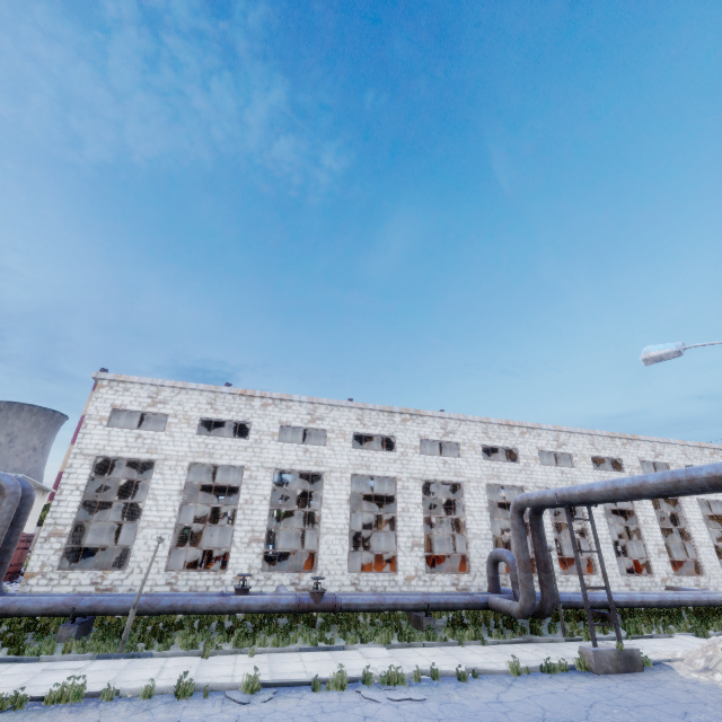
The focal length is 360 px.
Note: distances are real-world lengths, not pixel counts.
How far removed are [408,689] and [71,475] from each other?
710 inches

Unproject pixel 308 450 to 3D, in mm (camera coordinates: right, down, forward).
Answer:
(-3115, 5326, 21438)

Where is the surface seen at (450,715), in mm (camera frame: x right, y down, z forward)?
(1982, 7839, 7977)

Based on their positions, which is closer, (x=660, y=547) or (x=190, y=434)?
(x=190, y=434)

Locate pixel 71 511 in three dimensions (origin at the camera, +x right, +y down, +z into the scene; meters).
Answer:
(-13.89, 7.23, 17.33)

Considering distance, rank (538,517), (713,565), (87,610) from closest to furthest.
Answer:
1. (87,610)
2. (538,517)
3. (713,565)

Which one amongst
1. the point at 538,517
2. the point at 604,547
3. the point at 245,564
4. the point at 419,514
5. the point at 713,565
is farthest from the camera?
the point at 713,565

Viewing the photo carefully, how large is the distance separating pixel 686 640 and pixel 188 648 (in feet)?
64.3

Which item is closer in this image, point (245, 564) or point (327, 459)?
point (245, 564)

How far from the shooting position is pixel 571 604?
1719 cm

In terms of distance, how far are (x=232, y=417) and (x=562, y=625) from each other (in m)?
18.7

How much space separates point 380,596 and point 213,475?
25.4m

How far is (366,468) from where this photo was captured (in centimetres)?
2188

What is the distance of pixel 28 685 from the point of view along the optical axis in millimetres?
8859

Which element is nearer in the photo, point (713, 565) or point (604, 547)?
point (604, 547)

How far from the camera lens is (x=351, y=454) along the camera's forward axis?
867 inches

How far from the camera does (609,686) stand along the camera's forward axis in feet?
32.6

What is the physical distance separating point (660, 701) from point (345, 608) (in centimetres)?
1006

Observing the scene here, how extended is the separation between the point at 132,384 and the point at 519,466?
81.6 feet

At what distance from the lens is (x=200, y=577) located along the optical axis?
57.6ft

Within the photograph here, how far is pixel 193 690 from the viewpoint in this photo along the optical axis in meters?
8.57

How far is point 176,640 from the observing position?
42.1 ft

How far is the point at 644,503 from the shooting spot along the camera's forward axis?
26.0 metres
